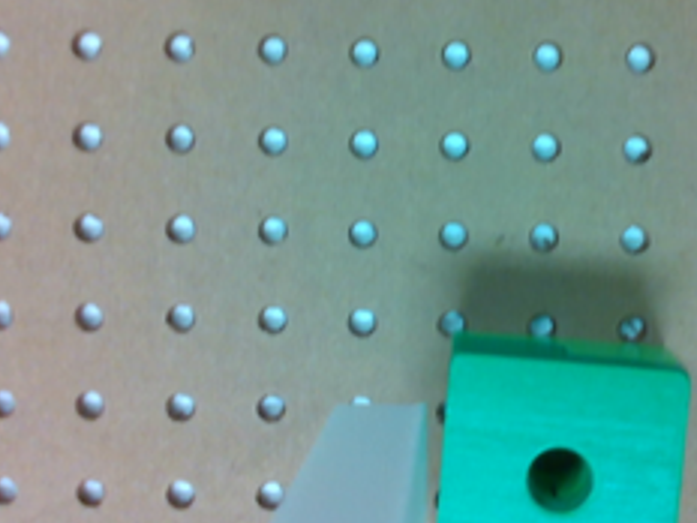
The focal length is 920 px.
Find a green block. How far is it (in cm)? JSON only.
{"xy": [563, 461], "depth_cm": 25.0}
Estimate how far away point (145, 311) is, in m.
0.257
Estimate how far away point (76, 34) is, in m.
0.253
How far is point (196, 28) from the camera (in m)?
0.252
